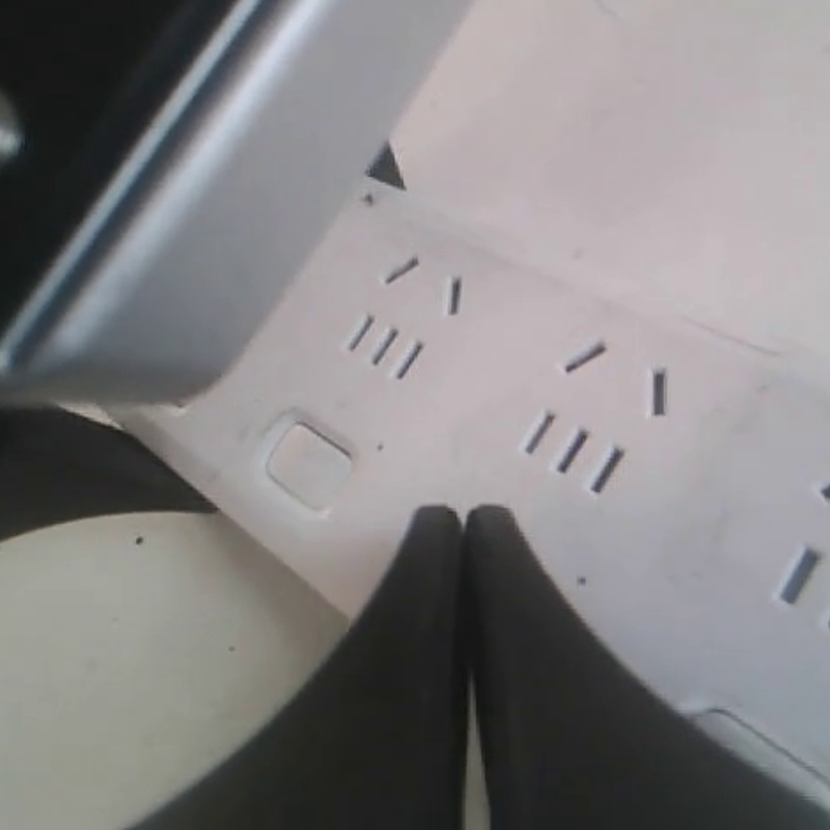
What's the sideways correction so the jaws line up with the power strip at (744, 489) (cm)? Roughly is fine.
4 centimeters to the right
